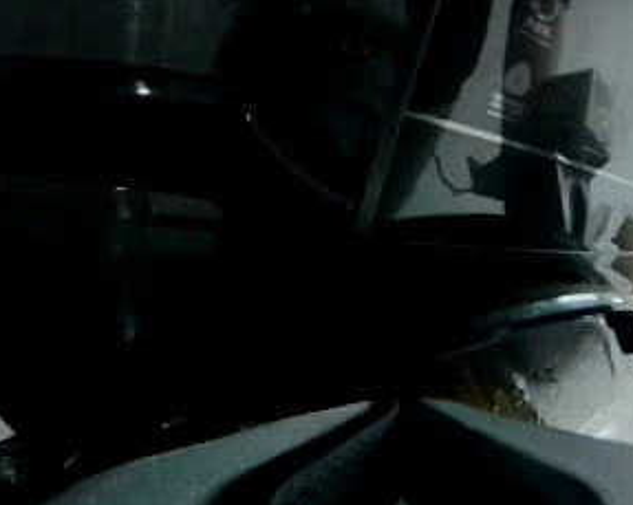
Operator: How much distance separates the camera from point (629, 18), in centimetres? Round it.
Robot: 7 centimetres.
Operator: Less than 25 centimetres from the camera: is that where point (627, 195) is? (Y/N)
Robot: Y
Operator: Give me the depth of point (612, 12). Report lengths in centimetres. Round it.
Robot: I'd say 7 centimetres.
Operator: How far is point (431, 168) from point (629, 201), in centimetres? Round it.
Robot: I get 13 centimetres.
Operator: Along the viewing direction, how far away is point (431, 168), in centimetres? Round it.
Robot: Roughly 9 centimetres from the viewpoint.
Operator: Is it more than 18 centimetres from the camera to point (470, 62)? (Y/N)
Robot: N
